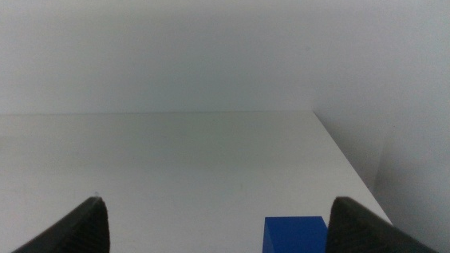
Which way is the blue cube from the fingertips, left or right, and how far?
7.0 centimeters right
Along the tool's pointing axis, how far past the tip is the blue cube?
14.3 centimeters
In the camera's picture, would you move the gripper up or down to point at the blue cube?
down
